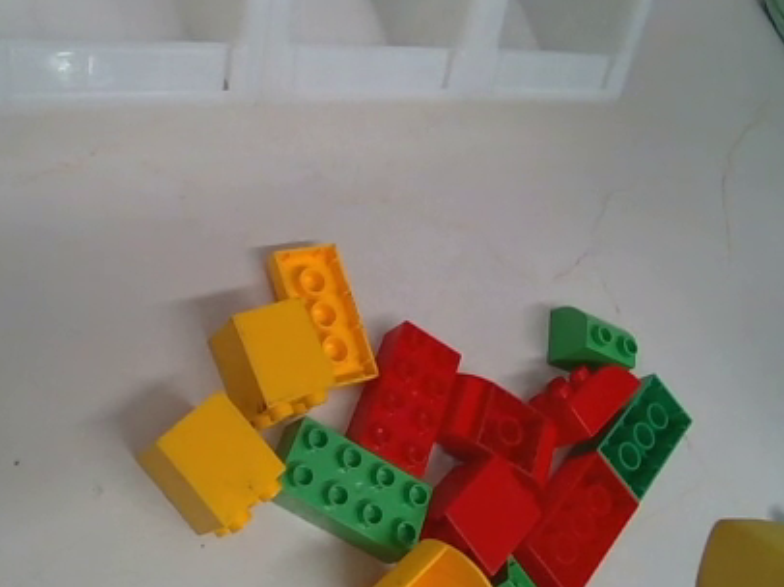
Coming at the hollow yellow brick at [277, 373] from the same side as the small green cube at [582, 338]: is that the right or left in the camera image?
right

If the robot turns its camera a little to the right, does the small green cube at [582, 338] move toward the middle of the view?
yes

